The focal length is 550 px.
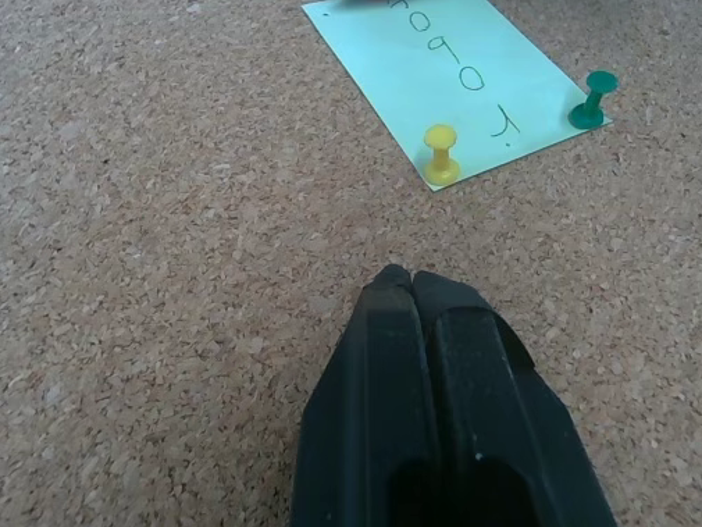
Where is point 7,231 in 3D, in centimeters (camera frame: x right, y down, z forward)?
(-7.4, -0.7, 11.8)

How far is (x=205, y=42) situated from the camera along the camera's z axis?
0.151 metres

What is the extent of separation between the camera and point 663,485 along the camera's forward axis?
9.0 cm

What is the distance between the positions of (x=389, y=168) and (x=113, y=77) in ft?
0.258

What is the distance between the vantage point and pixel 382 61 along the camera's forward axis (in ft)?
0.480

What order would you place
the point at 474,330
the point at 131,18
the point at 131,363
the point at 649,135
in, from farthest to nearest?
1. the point at 131,18
2. the point at 649,135
3. the point at 131,363
4. the point at 474,330

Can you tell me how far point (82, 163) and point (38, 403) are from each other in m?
0.057

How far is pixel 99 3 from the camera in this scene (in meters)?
0.161

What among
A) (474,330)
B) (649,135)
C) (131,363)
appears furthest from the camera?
(649,135)

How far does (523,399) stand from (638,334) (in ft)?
0.169

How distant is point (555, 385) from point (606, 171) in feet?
0.184

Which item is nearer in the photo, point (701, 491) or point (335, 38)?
point (701, 491)

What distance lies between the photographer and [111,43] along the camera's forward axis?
0.151 m

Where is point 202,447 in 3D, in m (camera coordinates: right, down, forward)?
(-0.025, 0.031, 0.094)

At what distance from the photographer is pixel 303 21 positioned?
156 mm

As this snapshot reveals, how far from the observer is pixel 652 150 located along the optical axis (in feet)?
0.422

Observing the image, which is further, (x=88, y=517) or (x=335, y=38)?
(x=335, y=38)

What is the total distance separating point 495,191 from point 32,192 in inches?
4.11

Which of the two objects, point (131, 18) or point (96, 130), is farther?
point (131, 18)

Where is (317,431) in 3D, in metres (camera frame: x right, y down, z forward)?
(-0.004, 0.021, 0.068)

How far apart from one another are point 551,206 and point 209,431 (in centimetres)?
8.4

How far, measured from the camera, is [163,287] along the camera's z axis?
0.111 metres

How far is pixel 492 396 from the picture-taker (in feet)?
0.207
